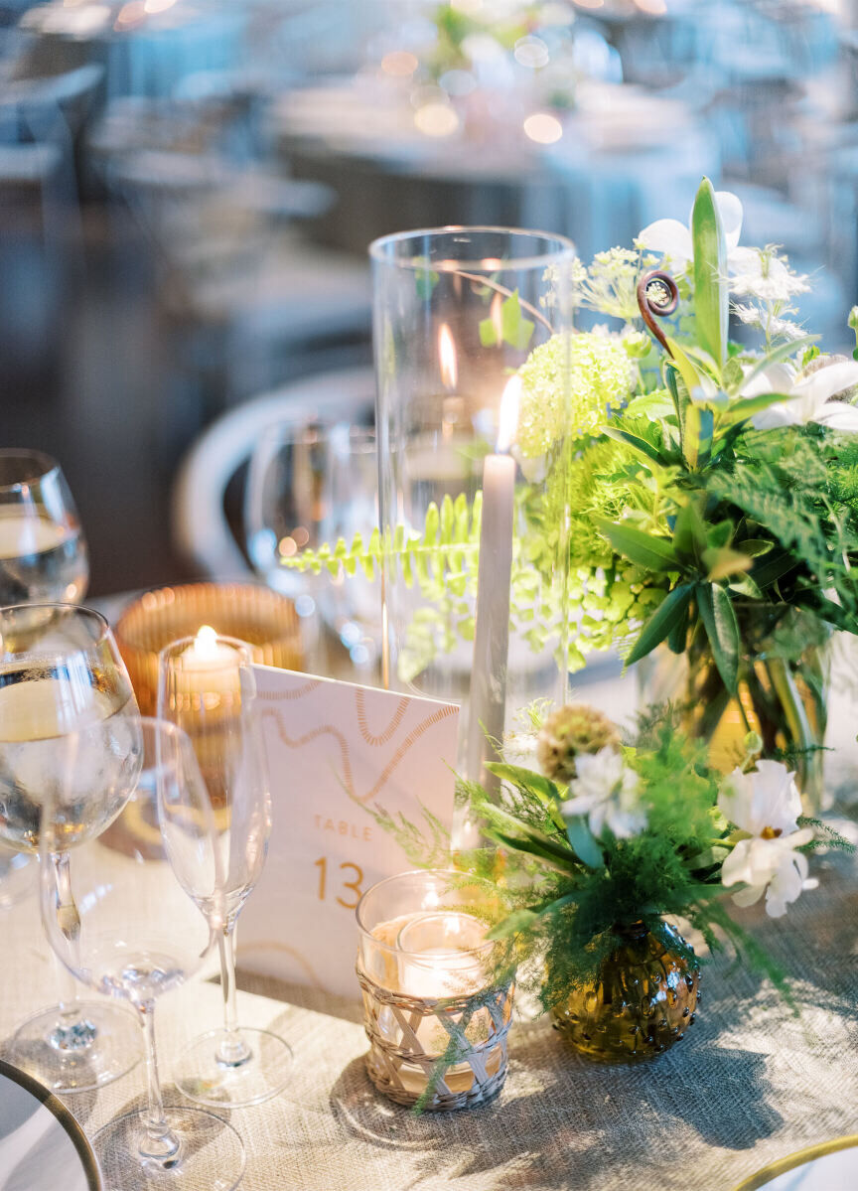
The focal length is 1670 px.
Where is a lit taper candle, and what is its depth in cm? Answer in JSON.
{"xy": [494, 593], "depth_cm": 83.2}
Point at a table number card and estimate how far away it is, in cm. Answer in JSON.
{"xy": [334, 818], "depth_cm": 86.2}
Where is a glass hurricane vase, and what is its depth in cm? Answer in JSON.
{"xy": [475, 466], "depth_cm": 86.0}
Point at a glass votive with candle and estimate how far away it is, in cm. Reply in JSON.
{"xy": [434, 989], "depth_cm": 76.0}
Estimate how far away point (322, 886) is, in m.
0.869
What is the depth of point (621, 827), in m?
0.709
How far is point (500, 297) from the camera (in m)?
0.831
